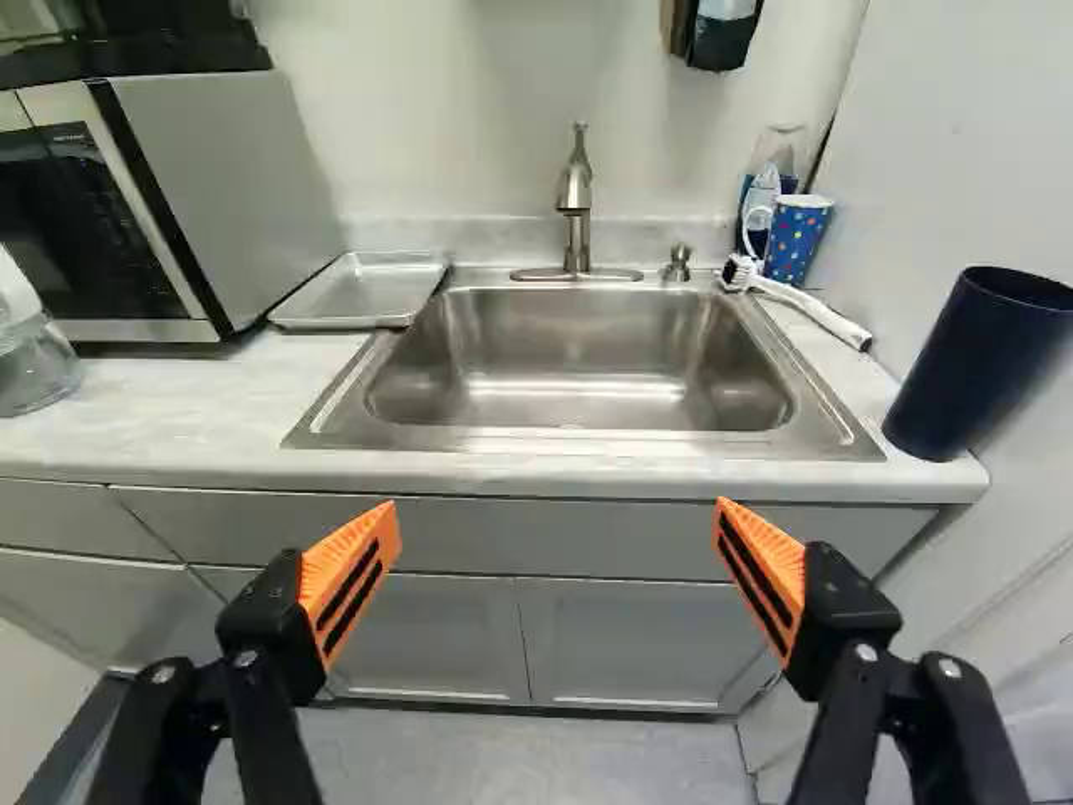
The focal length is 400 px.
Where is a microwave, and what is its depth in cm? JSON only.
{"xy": [165, 200], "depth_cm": 45.0}
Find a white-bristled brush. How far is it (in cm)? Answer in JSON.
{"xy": [740, 277], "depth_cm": 69.2}
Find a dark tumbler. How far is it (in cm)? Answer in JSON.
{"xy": [1003, 322], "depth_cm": 30.0}
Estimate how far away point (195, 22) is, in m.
0.484
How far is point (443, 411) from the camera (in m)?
0.738
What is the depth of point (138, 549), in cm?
52.7
